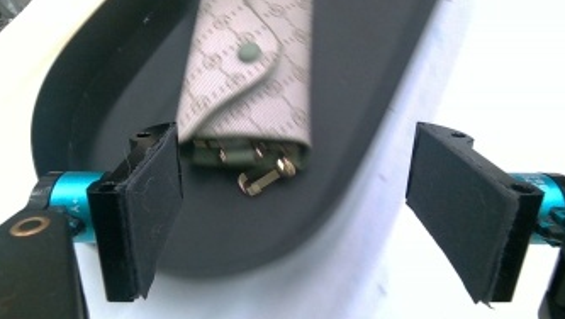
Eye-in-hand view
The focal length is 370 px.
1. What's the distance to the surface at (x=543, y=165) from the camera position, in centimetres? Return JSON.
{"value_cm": 17.7}
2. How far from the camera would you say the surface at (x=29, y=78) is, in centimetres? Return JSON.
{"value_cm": 20.6}
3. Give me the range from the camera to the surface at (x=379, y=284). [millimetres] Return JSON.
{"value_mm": 156}
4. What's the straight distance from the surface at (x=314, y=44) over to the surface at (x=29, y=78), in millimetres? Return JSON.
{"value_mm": 168}
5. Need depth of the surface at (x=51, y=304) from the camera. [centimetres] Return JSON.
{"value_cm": 5.0}
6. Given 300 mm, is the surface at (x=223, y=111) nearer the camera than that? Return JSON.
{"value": true}
